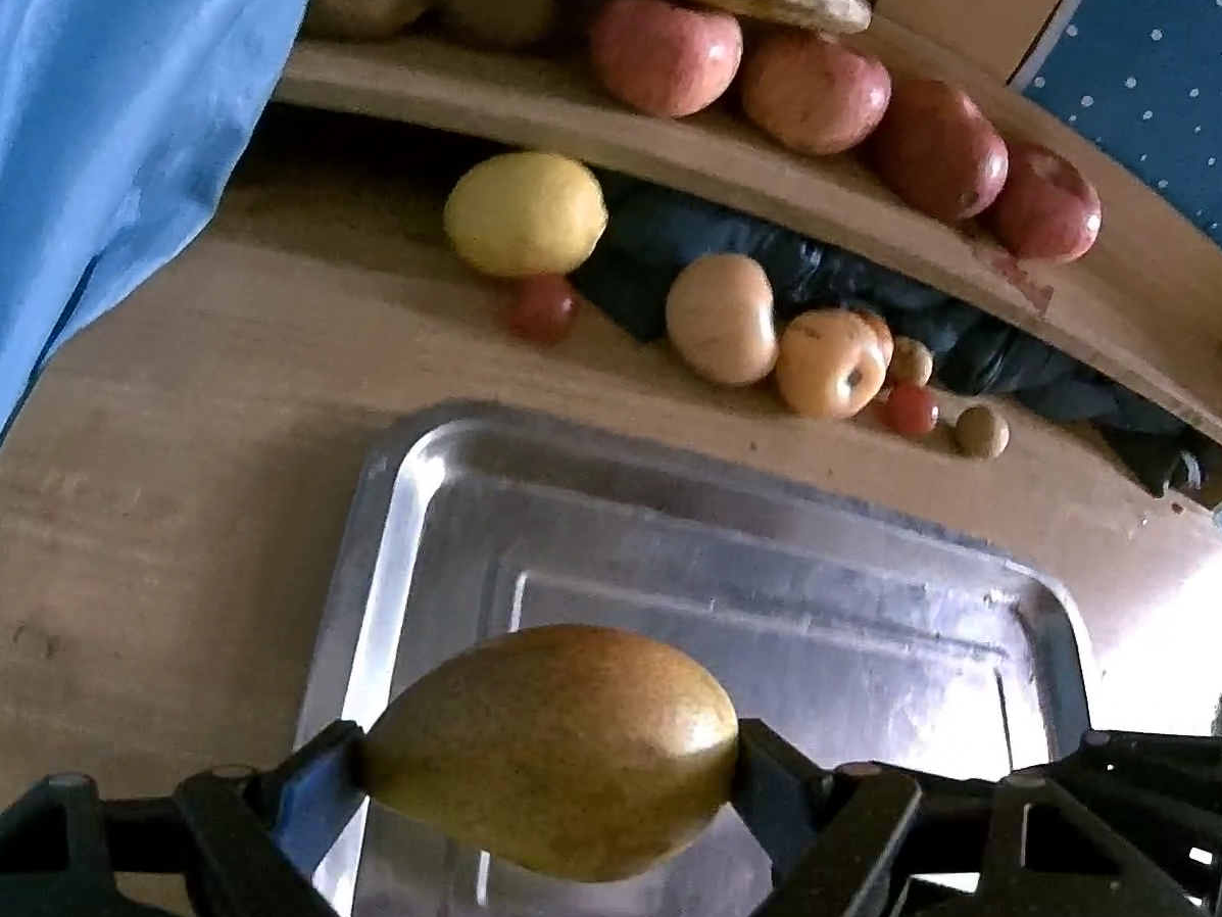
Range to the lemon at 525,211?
Approximately 263 millimeters.
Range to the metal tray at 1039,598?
Approximately 282 millimeters.
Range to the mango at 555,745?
Approximately 126 millimeters.
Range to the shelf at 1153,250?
Approximately 343 millimeters.
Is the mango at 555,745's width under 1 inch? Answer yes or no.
No.
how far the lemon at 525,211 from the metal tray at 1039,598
That's roughly 270 millimeters.
